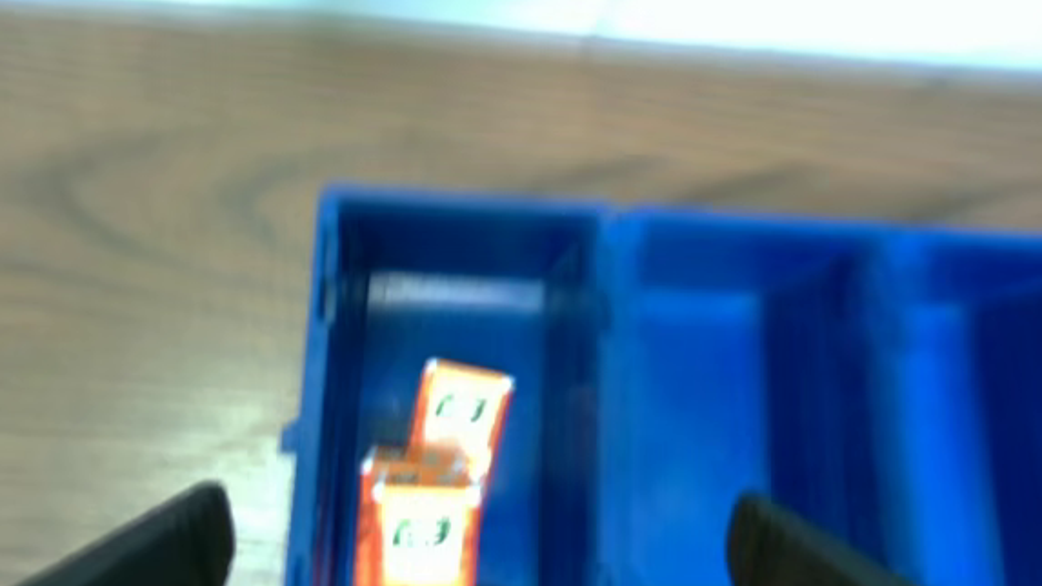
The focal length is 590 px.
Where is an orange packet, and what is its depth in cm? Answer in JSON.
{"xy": [466, 392], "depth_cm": 23.1}
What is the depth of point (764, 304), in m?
0.272
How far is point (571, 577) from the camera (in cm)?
19.5
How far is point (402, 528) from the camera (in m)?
0.199
